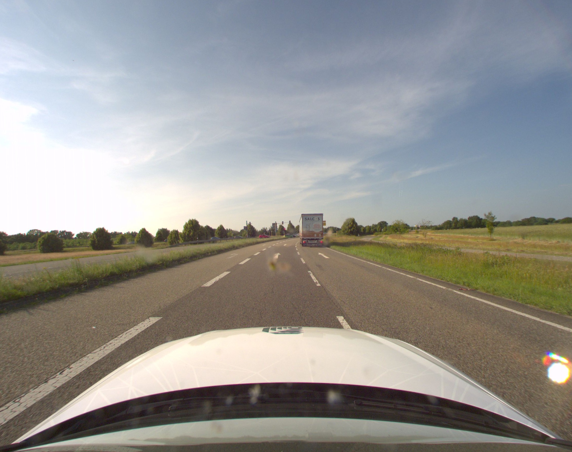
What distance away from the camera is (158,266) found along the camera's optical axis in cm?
1137

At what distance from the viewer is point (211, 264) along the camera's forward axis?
43.3 feet

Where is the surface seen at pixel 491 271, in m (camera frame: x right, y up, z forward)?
(7.50, -1.64, 9.12)

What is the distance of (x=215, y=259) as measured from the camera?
1569 centimetres

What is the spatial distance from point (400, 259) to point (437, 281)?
21.9ft

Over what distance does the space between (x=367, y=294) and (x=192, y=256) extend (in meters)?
13.3

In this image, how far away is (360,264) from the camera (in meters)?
12.7

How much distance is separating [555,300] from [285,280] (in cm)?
638

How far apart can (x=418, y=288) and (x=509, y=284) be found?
255 centimetres

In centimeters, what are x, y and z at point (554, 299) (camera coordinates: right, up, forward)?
(566, -154, 528)

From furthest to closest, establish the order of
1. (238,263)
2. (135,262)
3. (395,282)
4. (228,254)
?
(228,254), (238,263), (135,262), (395,282)

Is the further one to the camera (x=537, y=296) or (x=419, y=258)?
(x=419, y=258)

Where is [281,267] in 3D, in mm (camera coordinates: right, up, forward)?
(-262, -1944, 11611)

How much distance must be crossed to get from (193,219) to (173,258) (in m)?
41.2

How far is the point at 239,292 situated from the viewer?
654 centimetres

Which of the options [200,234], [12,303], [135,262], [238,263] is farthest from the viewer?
[200,234]

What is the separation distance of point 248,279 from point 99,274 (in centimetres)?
515

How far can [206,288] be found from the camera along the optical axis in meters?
7.07

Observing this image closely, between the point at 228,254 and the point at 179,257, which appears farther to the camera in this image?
the point at 228,254

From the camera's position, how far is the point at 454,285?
23.7ft

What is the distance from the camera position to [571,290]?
6542mm

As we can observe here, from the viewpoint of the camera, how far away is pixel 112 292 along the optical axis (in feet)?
22.0

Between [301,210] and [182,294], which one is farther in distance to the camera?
[301,210]
